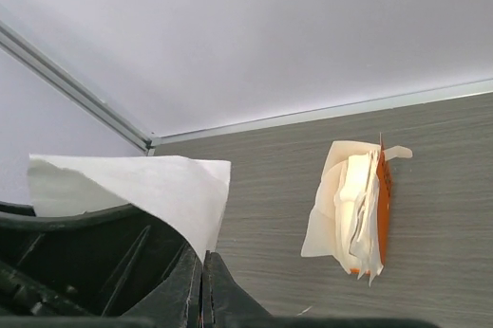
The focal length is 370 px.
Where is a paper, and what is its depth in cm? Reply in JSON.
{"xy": [343, 219], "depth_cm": 44.4}
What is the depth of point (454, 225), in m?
0.46
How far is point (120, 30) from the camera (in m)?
0.60
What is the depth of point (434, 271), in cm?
45.2
